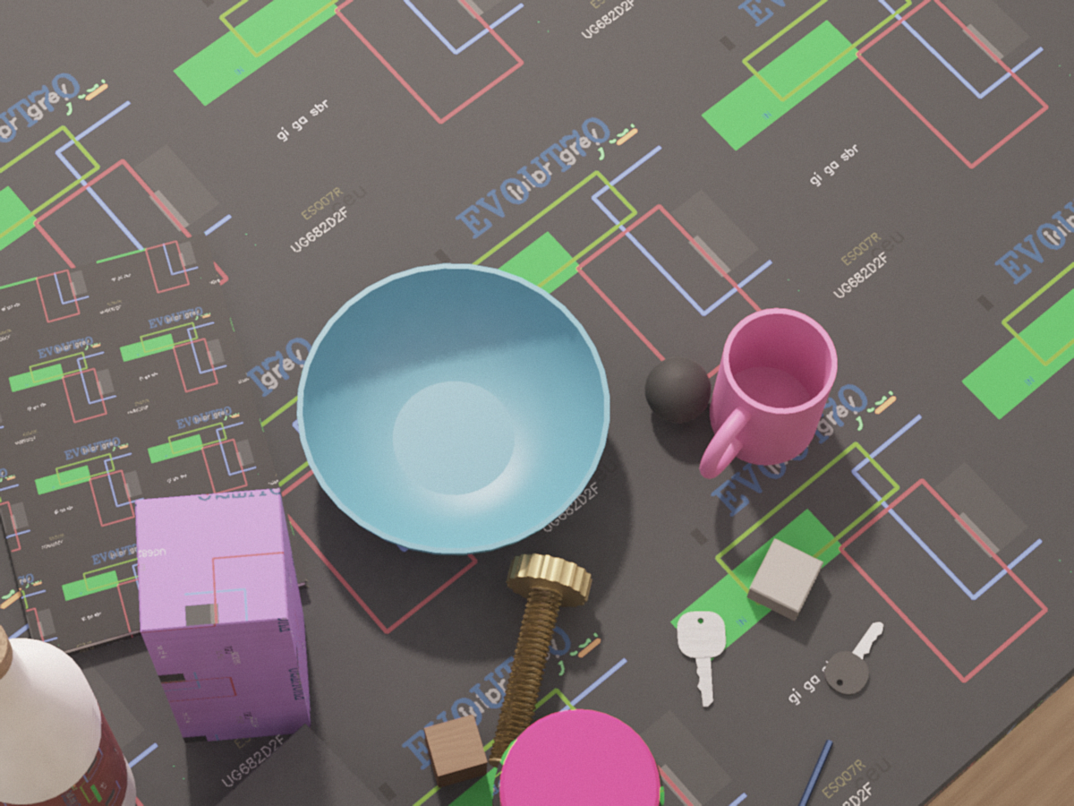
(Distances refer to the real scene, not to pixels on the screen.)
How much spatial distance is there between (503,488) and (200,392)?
0.626 feet

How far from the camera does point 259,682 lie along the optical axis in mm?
1329

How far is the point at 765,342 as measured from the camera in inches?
58.63

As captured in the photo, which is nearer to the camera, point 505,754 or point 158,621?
point 158,621

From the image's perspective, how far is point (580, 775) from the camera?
1.290m

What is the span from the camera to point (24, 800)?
4.114 feet

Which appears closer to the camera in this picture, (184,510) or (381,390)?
(184,510)

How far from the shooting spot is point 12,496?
57.84 inches

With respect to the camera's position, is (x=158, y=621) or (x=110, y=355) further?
(x=110, y=355)

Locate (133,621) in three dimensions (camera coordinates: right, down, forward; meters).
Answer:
(-0.233, 0.126, 1.443)

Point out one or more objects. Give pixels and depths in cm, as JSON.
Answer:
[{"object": "mug", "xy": [771, 376], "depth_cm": 152.1}, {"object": "box", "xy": [223, 613], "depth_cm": 123.1}]

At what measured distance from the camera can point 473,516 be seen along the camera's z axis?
1478 millimetres

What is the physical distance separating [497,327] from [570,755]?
0.317m

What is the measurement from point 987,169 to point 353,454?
1.456 feet

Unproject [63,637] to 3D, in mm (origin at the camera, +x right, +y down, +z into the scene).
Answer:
(-272, 135, 1438)

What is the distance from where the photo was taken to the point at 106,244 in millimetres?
1546

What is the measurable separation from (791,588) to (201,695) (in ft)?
1.151

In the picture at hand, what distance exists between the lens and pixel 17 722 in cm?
119.6
